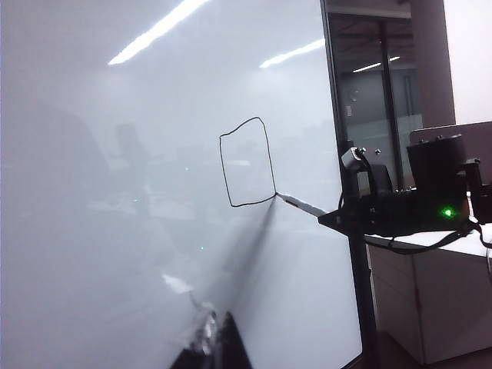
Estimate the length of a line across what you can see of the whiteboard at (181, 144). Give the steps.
True size ≈ 47.1 cm
Opposite edges: (181, 21), (181, 350)
Apparent size = 350 - 21 = 329 px
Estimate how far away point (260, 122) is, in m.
0.593
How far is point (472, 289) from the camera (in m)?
1.594
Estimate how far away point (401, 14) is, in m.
3.621
